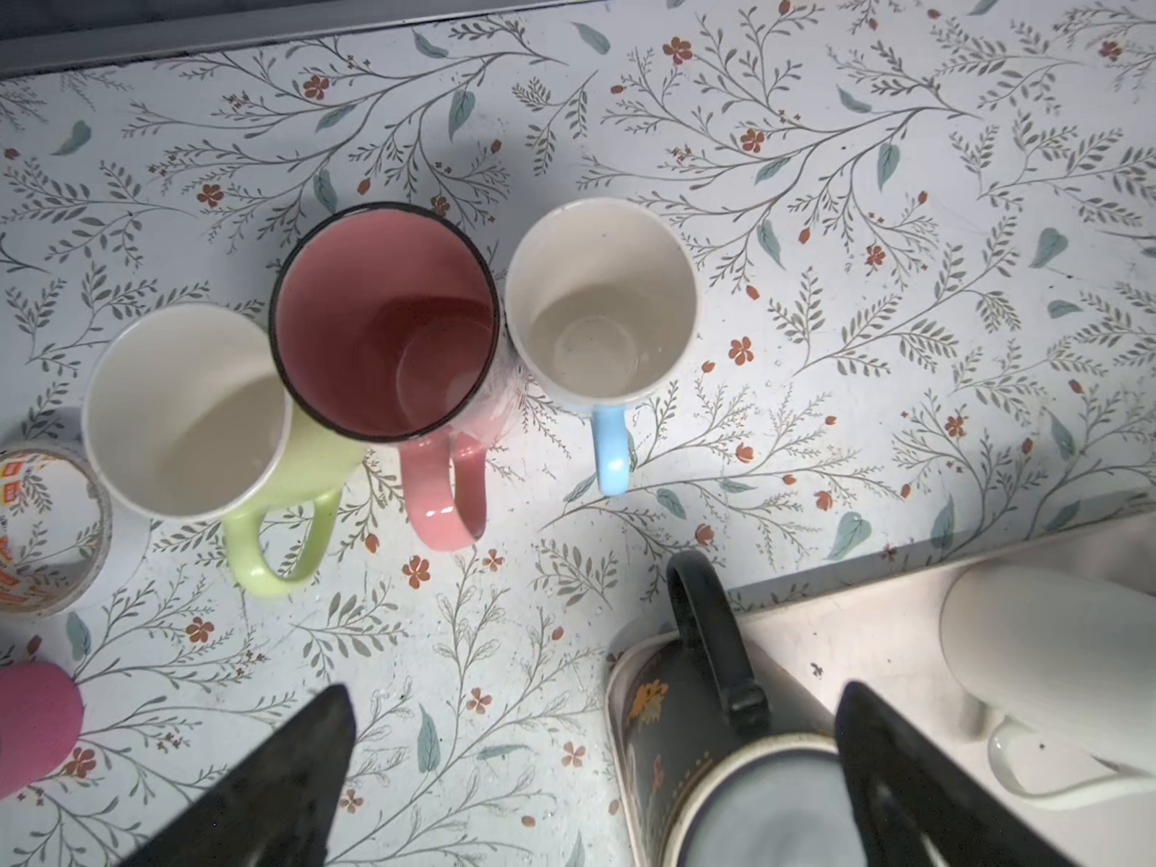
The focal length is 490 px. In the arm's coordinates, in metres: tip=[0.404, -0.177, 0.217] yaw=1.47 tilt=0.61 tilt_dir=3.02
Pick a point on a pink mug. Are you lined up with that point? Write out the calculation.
Pink mug: pixel (393, 353)
Where the gripper would land if it went straight down: (581, 575)
Gap right in the image ≈ -0.111 m
Gap up in the image ≈ 0.121 m
Image right, in the arm's axes = (cos(yaw), sin(yaw)) = (cos(1.47), sin(1.47)) = (0.101, 0.995)
Image up, in the arm's axes = (-sin(yaw), cos(yaw)) = (-0.995, 0.101)
Move = gap right × image right + gap up × image up = -0.111 × (0.101, 0.995) + 0.121 × (-0.995, 0.101) = (-0.132, -0.098) m
Goal = tip + move = (0.404, -0.177) + (-0.132, -0.098) = (0.272, -0.275) m
Length of the move = √((-0.132)² + (-0.098)²) = 0.164 m
Lined up (within 0.02 m)? 0.164 ≥ 0.02, so no
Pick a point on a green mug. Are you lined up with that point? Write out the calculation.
Green mug: pixel (152, 410)
Where the gripper would land if it went straight down: (581, 575)
Gap right in the image ≈ -0.191 m
Gap up in the image ≈ 0.078 m
Image right, in the arm's axes = (cos(yaw), sin(yaw)) = (cos(1.47), sin(1.47)) = (0.101, 0.995)
Image up, in the arm's axes = (-sin(yaw), cos(yaw)) = (-0.995, 0.101)
Move = gap right × image right + gap up × image up = -0.191 × (0.101, 0.995) + 0.078 × (-0.995, 0.101) = (-0.097, -0.182) m
Goal = tip + move = (0.404, -0.177) + (-0.097, -0.182) = (0.307, -0.359) m
Length of the move = √((-0.097)² + (-0.182)²) = 0.206 m
Lined up (within 0.02 m)? 0.206 ≥ 0.02, so no
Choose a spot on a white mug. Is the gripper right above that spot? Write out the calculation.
White mug: pixel (1106, 670)
Where the gripper would land if it went straight down: (581, 575)
Gap right in the image ≈ 0.227 m
Gap up in the image ≈ -0.027 m
Image right, in the arm's axes = (cos(yaw), sin(yaw)) = (cos(1.47), sin(1.47)) = (0.101, 0.995)
Image up, in the arm's axes = (-sin(yaw), cos(yaw)) = (-0.995, 0.101)
Move = gap right × image right + gap up × image up = 0.227 × (0.101, 0.995) + (-0.027) × (-0.995, 0.101) = (0.050, 0.223) m
Goal = tip + move = (0.404, -0.177) + (0.050, 0.223) = (0.454, 0.046) m
Length of the move = √(0.050² + 0.223²) = 0.229 m
Lined up (within 0.02 m)? 0.229 ≥ 0.02, so no
